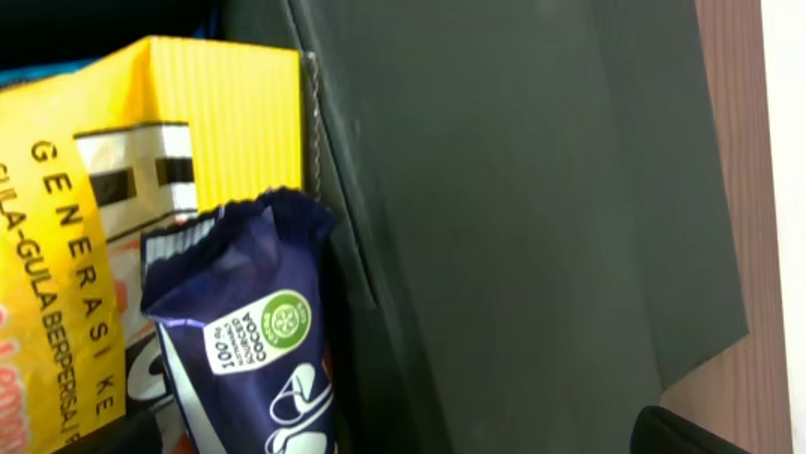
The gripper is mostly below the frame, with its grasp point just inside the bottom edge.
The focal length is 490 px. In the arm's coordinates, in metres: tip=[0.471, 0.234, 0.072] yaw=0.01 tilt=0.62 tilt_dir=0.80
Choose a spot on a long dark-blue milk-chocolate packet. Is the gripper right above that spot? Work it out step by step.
Long dark-blue milk-chocolate packet: at (231, 263)
Going straight down, the gripper lands at: (367, 432)
Error right in the image: about -0.029 m
Error up in the image: about 0.035 m
Image right, in the arm's axes = (cos(yaw), sin(yaw)) = (cos(0.01), sin(0.01)) = (1.000, 0.010)
Image up, in the arm's axes = (-sin(yaw), cos(yaw)) = (-0.010, 1.000)
Move = error right * image right + error up * image up = -0.029 * (1.000, 0.010) + 0.035 * (-0.010, 1.000) = (-0.029, 0.035) m
New position = tip + move = (0.471, 0.234) + (-0.029, 0.035) = (0.442, 0.269) m
Length of the move = sqrt((-0.029)^2 + 0.035^2) = 0.045 m
Lined up (within 0.02 m)? 0.045 >= 0.02, so no
